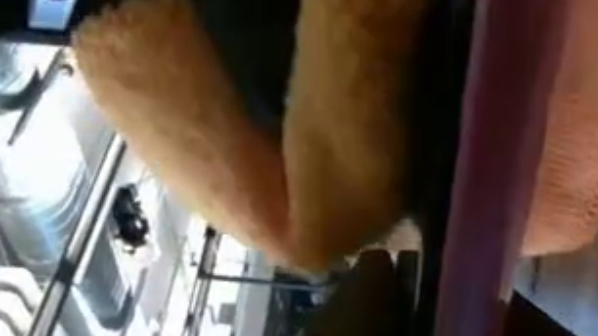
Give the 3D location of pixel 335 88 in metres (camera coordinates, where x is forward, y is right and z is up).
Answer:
(0.062, 0.004, 0.008)

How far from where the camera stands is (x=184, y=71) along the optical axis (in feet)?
0.26

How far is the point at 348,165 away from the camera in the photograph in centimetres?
6.8

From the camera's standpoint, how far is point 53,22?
0.16 metres

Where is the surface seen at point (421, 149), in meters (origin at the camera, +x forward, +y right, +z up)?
(0.067, 0.013, 0.002)

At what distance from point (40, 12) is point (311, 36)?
11.9 centimetres

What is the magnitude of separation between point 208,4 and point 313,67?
0.02 meters

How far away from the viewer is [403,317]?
0.08m

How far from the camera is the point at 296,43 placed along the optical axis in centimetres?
6.7

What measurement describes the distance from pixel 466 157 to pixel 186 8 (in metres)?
0.04

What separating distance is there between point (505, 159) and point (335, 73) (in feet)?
0.06

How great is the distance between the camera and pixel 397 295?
0.278 ft

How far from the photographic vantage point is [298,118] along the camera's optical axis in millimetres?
68

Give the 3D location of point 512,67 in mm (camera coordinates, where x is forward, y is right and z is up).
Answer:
(55, 19, 9)

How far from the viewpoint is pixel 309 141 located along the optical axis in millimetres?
69

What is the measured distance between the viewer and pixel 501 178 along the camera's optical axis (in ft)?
0.19
